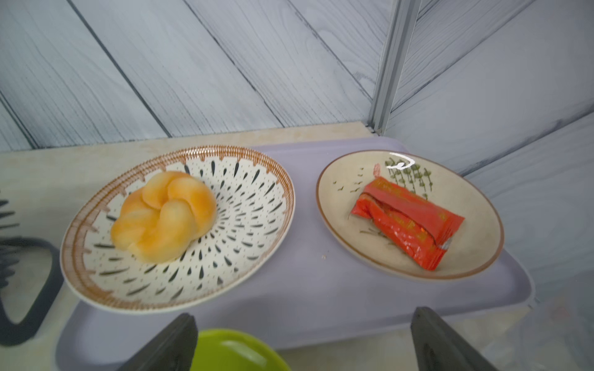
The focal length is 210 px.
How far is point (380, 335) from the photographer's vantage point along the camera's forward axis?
0.152 m

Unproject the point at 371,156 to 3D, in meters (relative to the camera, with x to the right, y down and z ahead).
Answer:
(0.099, -0.049, 0.268)

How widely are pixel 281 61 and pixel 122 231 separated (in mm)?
327

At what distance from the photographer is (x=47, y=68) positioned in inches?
12.91

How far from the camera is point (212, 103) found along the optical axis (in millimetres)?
380

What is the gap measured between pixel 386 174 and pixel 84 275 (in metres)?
0.303

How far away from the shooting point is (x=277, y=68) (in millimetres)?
361

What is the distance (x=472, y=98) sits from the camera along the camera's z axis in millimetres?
273

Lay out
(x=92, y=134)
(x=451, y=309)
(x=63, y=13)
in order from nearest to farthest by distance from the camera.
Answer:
(x=451, y=309)
(x=63, y=13)
(x=92, y=134)

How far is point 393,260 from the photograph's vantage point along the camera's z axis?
0.182 meters

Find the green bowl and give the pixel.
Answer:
(232,352)

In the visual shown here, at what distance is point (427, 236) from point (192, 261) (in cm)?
20.8

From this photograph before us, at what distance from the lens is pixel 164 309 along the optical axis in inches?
5.07

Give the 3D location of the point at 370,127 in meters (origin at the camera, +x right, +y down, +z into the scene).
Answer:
(0.153, -0.131, 0.419)

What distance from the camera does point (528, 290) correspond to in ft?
0.548

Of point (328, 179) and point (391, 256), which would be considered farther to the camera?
point (328, 179)

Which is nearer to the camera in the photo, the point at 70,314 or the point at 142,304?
the point at 142,304

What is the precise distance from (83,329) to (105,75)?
0.367m
